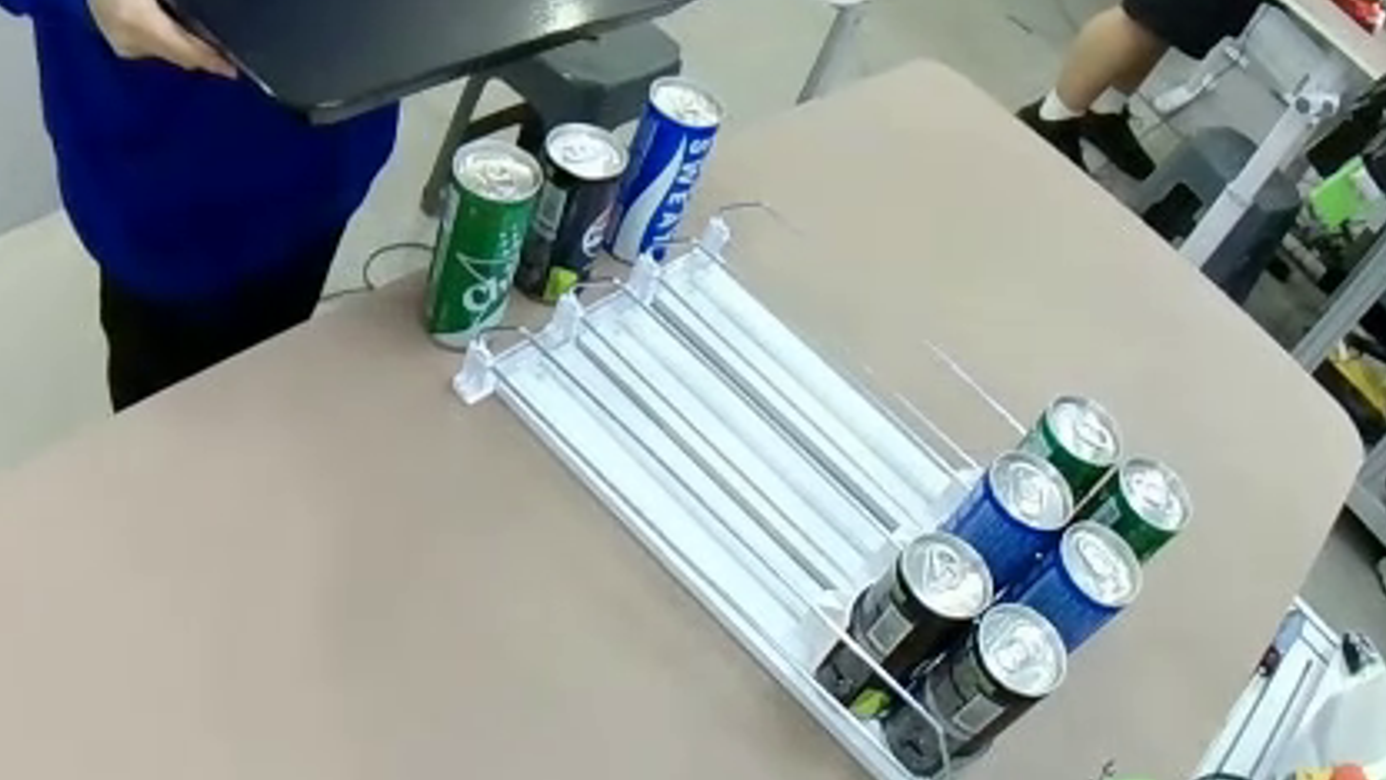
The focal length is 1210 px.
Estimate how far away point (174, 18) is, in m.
0.632
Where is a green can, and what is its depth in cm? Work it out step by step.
Location: (1074, 431)
Endpoints: (1047, 413), (1110, 473)
Size in the image = √((1110 - 1047)² + (473 - 413)²) = 87 px
True size ≈ 5.0 cm
Distance = focal length × true size / size in the image = 1210 × 5.0 / 87 = 69.5 cm
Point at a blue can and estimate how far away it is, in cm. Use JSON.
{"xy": [1087, 575], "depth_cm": 60.9}
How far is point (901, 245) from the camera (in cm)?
95.9
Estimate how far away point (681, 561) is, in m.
0.706
